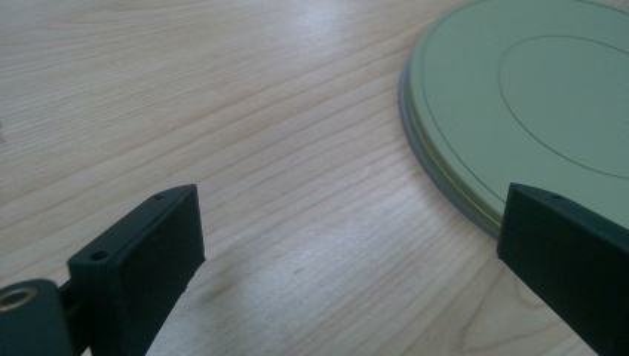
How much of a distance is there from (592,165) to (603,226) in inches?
3.39

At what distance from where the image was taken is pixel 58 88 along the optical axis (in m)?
0.155

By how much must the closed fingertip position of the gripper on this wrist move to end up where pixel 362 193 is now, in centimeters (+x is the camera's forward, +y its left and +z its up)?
(2.0, -1.0, 0.1)

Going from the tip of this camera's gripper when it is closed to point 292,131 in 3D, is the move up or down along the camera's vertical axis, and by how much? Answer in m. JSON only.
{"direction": "up", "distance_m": 0.029}

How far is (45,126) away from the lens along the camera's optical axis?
14.4 centimetres

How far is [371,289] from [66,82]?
0.566 ft

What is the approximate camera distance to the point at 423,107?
0.138m

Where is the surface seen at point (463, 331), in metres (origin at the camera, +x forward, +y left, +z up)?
(0.110, -0.051, -0.053)

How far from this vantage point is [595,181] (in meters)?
0.125

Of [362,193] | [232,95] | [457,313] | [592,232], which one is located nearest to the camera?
[592,232]

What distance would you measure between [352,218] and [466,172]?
48 millimetres

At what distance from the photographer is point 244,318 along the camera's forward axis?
0.110 m

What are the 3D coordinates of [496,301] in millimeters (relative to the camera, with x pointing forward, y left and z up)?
(115, -65, -44)

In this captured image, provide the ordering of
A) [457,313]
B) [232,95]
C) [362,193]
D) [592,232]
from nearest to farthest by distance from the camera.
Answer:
[592,232] < [457,313] < [362,193] < [232,95]

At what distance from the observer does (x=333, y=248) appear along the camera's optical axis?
0.401 ft

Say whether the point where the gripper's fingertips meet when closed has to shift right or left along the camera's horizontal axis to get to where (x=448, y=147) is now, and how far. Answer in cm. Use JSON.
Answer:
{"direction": "right", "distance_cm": 4.4}

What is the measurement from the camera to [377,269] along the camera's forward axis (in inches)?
4.69

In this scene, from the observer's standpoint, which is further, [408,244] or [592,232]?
[408,244]

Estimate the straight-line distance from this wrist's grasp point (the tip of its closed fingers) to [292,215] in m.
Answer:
0.025

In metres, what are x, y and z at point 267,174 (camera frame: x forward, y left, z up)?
(0.137, 0.020, 0.002)

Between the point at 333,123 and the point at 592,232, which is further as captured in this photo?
the point at 333,123

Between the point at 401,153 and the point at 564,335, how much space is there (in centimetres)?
8.8

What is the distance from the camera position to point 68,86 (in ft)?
0.511

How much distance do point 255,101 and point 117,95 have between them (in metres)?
0.067

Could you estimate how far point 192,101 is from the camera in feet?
0.505

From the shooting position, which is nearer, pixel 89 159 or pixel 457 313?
pixel 457 313

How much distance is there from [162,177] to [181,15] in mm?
107
